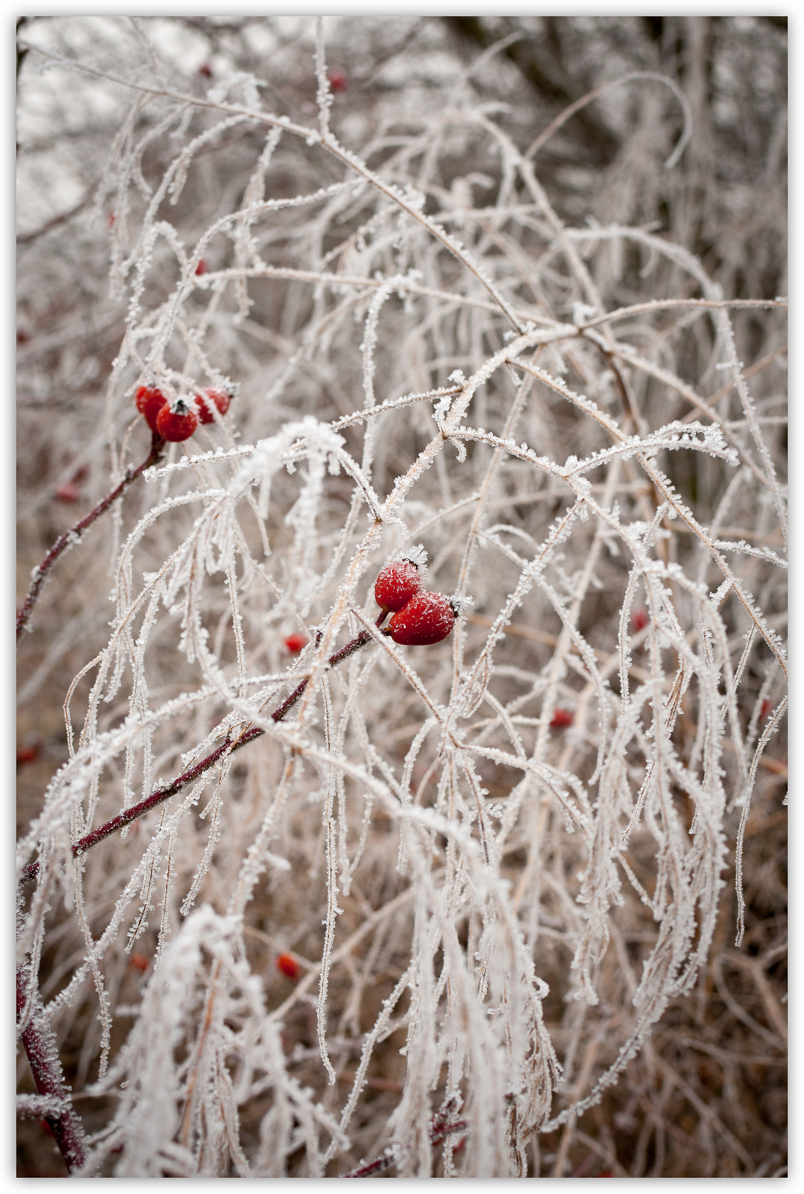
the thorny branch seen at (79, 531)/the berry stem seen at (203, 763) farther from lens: the thorny branch
